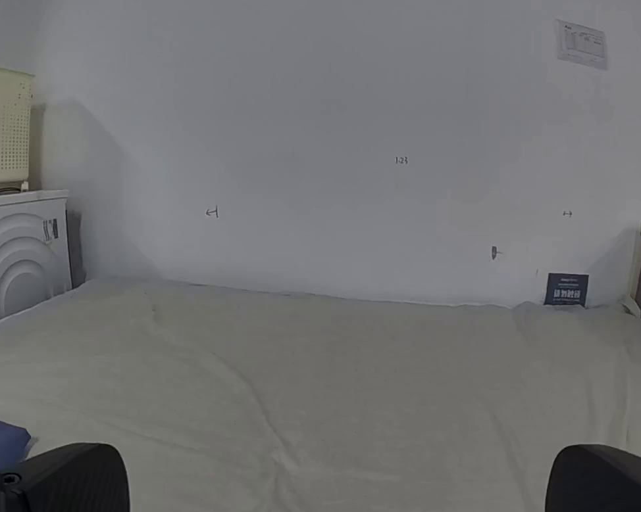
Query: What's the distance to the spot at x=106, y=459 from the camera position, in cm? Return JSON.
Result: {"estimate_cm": 7.1}
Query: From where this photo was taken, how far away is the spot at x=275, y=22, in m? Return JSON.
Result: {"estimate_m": 1.152}
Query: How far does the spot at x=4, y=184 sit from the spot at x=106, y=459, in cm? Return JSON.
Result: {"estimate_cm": 163.1}
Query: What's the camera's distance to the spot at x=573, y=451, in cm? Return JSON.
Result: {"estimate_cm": 7.2}
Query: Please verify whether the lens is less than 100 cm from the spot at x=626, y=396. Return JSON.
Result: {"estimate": true}
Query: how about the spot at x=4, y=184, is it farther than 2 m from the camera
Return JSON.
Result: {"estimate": false}
